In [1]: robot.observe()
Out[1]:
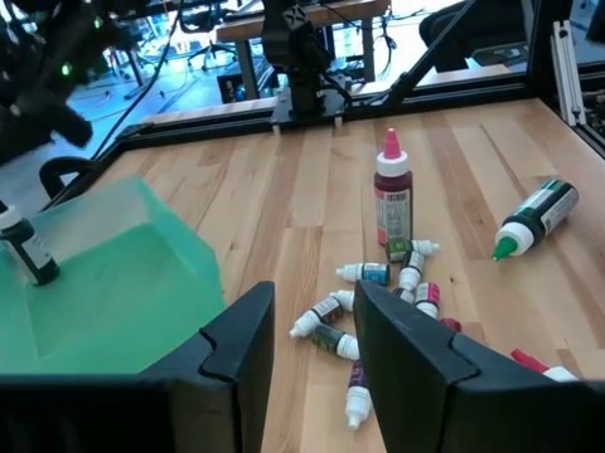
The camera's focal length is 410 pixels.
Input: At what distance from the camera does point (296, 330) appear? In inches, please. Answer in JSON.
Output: {"result_in": 13.1}
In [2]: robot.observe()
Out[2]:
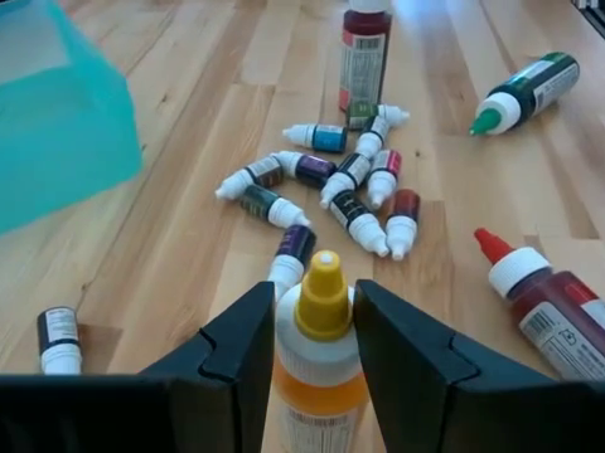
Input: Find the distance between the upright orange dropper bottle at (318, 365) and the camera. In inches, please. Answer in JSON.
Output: {"result_in": 4.0}
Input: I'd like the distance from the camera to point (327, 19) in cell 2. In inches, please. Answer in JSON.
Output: {"result_in": 19.0}
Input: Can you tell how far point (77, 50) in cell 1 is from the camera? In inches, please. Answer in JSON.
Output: {"result_in": 15.6}
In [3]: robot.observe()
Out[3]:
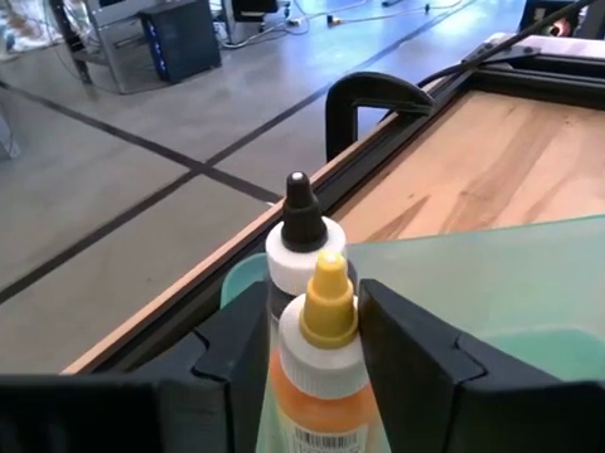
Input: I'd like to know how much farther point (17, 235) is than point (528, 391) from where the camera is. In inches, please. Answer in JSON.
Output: {"result_in": 61.4}
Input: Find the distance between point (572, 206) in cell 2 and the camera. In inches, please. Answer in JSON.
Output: {"result_in": 10.6}
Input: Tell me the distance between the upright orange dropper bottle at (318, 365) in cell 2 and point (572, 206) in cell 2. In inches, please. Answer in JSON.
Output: {"result_in": 9.6}
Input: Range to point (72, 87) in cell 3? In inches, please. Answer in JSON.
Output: {"result_in": 109.6}
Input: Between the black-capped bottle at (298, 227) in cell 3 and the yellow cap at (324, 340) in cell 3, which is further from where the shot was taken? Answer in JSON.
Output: {"result": "black-capped bottle"}
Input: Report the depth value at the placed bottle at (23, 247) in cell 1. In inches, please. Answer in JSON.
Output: {"result_in": 16.8}
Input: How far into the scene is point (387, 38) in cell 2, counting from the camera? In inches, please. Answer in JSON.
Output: {"result_in": 11.9}
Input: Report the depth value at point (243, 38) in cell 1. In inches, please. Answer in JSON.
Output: {"result_in": 69.9}
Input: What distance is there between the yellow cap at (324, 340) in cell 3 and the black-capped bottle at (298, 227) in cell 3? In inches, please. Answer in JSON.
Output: {"result_in": 1.4}
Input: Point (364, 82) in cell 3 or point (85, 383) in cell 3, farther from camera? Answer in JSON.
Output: {"result": "point (364, 82) in cell 3"}
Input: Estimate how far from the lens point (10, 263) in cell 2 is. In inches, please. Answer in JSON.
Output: {"result_in": 9.7}
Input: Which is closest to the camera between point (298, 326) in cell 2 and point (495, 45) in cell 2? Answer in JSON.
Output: {"result": "point (298, 326) in cell 2"}
